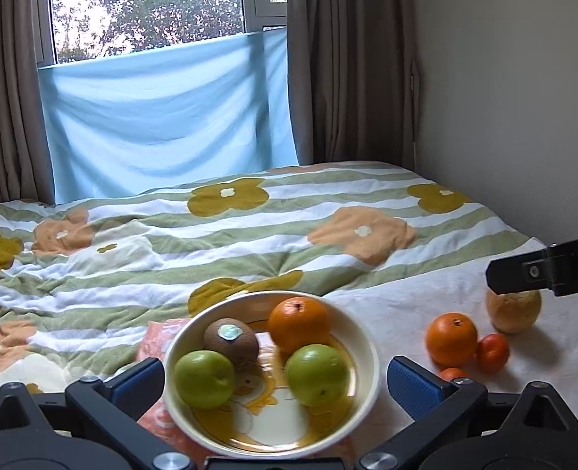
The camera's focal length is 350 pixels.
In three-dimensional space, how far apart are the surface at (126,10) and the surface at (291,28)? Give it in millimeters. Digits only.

717

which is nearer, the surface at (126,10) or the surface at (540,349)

surface at (540,349)

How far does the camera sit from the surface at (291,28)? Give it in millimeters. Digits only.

1272

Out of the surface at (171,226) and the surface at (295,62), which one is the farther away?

surface at (295,62)

